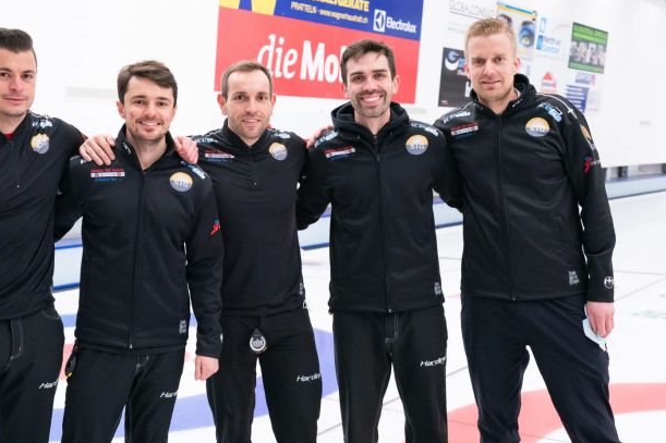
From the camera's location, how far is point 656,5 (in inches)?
693

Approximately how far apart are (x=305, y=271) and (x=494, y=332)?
504 cm

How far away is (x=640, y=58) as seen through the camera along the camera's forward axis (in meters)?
17.1

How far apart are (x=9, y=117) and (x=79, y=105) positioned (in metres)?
4.46

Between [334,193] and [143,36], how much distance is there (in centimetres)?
485

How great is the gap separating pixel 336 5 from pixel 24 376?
7466 millimetres

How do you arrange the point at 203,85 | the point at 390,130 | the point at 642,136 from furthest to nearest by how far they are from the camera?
the point at 642,136, the point at 203,85, the point at 390,130

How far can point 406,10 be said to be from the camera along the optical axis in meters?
10.2

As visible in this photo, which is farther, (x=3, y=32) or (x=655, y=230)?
(x=655, y=230)

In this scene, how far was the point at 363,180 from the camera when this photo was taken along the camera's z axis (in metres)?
2.60

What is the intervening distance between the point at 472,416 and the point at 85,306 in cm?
234

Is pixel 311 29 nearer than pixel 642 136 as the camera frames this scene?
Yes

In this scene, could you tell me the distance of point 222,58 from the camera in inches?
305

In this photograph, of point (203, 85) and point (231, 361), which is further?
point (203, 85)

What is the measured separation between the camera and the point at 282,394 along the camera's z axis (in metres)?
2.56

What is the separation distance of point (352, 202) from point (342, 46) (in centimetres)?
702

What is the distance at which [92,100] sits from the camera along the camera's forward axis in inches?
259

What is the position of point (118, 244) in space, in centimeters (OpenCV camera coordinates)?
(-62, 7, 230)

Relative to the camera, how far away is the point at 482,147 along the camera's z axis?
8.87 ft

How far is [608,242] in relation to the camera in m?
2.67

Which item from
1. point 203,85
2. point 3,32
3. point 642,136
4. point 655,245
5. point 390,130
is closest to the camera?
point 3,32

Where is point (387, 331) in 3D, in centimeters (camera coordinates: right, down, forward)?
(17, 35, 258)

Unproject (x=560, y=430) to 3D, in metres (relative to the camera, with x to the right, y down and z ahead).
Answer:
(1.08, 0.99, 3.84)
